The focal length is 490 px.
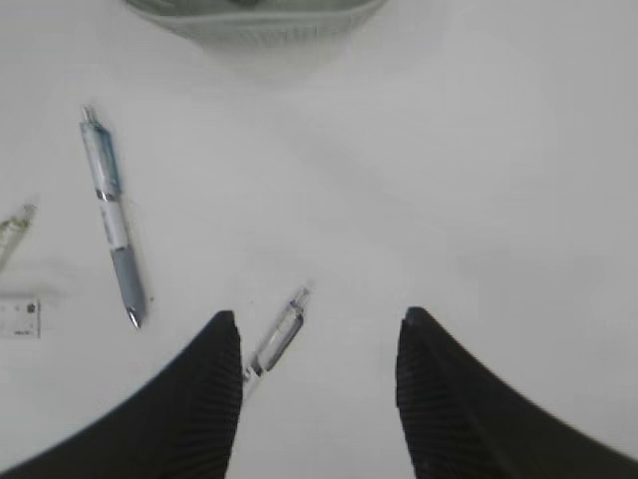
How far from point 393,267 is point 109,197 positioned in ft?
0.623

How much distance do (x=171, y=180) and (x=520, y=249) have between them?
9.31 inches

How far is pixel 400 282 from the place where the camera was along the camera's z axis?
330mm

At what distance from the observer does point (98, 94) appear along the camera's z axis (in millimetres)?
318

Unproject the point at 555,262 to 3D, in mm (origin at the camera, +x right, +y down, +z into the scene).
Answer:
(158, 28, 331)

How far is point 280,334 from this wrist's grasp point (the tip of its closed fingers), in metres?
0.209

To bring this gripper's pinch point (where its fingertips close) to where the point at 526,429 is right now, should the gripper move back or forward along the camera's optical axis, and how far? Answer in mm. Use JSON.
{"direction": "back", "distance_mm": 51}

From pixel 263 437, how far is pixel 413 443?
0.857ft

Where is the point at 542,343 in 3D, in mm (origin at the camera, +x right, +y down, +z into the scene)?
(151, 84, 335)

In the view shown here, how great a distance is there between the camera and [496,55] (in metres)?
0.320

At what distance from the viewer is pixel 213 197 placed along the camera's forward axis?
323 mm

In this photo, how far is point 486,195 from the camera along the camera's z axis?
326 millimetres

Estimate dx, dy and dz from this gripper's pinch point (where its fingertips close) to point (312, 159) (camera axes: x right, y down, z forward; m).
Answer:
(-0.004, -0.066, 0.201)

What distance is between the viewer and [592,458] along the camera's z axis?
0.062 m

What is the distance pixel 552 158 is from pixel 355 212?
0.135 metres

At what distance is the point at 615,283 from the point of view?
333 millimetres

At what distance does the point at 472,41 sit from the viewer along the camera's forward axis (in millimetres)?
319

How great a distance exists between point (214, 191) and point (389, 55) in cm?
14.4

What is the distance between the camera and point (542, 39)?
31.9cm

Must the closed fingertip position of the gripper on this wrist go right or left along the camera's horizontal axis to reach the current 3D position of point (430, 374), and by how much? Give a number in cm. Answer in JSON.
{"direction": "right", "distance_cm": 2.1}

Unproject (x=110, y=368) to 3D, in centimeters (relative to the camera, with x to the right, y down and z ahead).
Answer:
(-14.2, 10.0, 33.1)

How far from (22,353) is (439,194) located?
29.8cm
